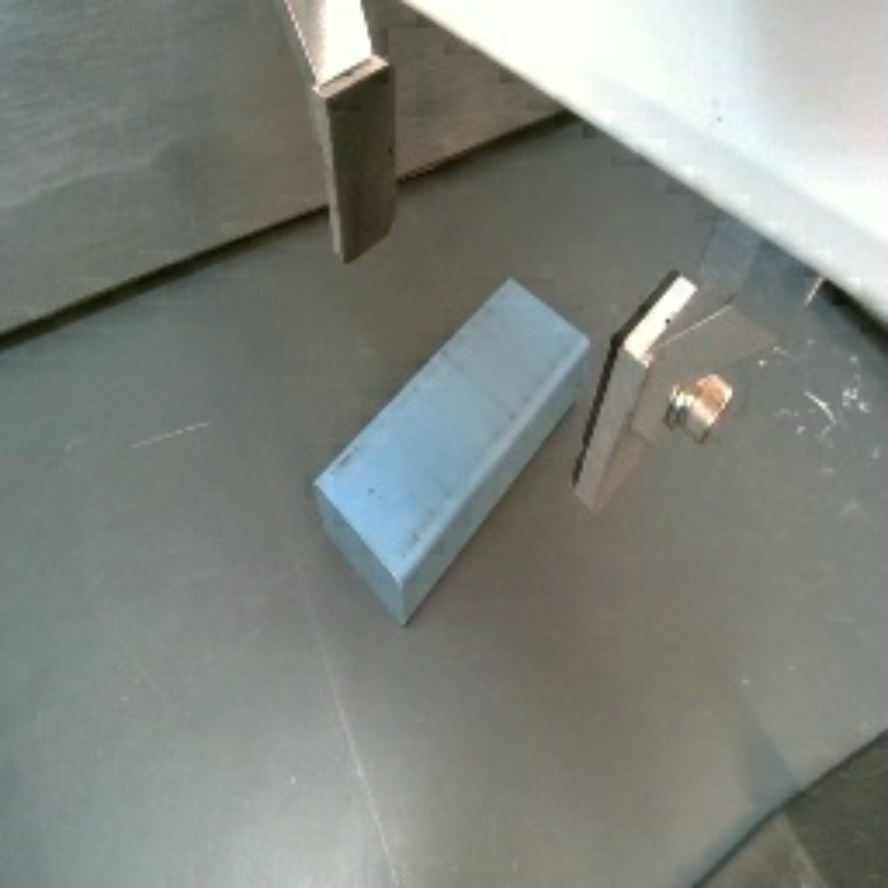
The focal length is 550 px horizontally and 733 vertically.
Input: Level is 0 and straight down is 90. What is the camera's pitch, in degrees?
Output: approx. 54°
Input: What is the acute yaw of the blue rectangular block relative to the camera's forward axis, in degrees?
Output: approx. 42°
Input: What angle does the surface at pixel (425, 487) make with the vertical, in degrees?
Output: approx. 89°
